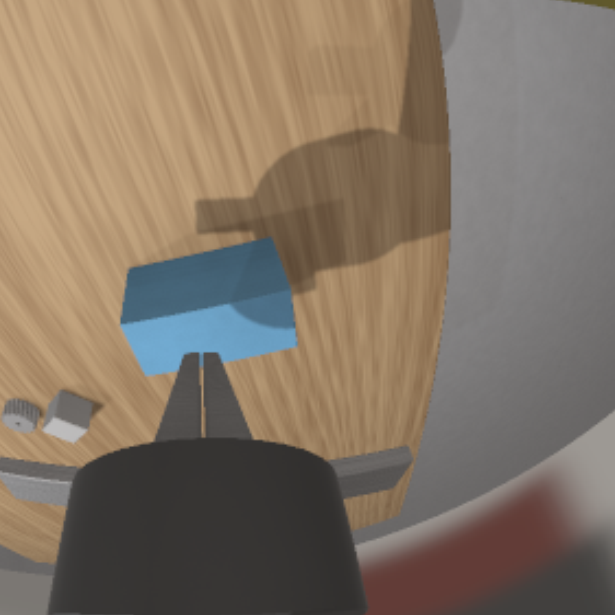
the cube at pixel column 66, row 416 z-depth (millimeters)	267
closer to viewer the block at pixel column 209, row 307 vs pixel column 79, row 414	block at pixel column 209, row 307
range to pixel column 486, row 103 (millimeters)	1035
